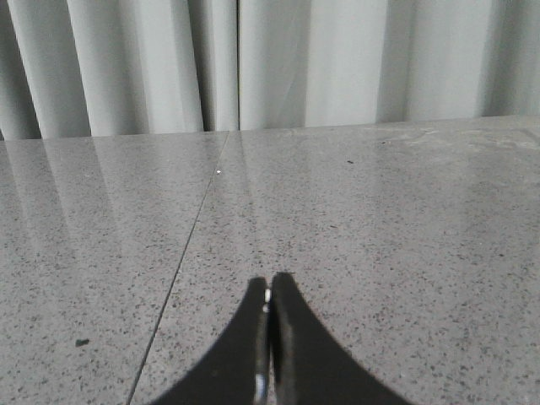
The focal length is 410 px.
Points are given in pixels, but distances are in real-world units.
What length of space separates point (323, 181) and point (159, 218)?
181mm

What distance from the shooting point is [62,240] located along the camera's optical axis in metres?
0.361

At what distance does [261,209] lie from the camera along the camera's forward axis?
1.314 ft

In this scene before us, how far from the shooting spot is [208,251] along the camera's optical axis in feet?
1.088

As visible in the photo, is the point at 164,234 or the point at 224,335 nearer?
the point at 224,335

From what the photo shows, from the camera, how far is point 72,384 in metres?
0.216

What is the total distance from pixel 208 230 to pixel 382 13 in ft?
1.510

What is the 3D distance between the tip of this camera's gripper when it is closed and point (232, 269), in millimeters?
194

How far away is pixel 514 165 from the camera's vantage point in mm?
476

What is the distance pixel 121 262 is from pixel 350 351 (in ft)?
0.615

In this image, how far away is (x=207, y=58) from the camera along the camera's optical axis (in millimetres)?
672

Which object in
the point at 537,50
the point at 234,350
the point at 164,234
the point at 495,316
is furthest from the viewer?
the point at 537,50

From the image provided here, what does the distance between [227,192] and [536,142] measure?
41.9 centimetres

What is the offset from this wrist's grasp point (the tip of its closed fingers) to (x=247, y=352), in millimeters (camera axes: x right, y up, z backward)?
(-7, 3, 41)

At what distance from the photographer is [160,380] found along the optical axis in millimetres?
216

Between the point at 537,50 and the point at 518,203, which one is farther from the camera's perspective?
the point at 537,50

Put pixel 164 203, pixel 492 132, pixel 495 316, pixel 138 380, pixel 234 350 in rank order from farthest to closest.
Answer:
pixel 492 132
pixel 164 203
pixel 495 316
pixel 138 380
pixel 234 350

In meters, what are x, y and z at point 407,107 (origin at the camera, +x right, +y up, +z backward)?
(0.245, 0.149, -0.731)

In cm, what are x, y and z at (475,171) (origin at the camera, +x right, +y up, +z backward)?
(23.1, 2.3, -46.4)

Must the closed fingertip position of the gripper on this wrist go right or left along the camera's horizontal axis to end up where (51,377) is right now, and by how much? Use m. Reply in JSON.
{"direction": "left", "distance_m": 0.116}

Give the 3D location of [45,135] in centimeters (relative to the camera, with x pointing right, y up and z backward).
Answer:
(-37.7, 9.7, -71.2)

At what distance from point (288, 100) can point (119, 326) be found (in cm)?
53.1

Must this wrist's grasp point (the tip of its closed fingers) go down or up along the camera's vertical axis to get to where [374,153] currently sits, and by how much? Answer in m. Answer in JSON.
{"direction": "up", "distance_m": 0.084}

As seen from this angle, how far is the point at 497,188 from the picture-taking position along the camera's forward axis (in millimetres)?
420

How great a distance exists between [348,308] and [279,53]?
19.99 inches

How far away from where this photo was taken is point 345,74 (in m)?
0.683

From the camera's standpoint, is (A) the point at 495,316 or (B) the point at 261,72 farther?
(B) the point at 261,72
